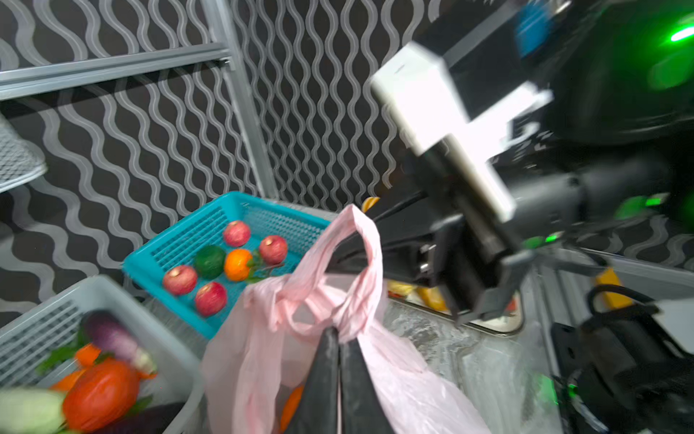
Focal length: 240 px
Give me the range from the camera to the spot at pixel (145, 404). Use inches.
13.6 inches
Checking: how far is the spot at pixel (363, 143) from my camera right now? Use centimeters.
59.6 centimeters
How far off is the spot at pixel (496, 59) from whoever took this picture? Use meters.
0.080 meters
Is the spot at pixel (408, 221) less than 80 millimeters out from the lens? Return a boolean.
false
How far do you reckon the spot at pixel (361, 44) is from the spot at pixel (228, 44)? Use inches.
13.6 inches
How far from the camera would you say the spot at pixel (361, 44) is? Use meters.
0.481 meters
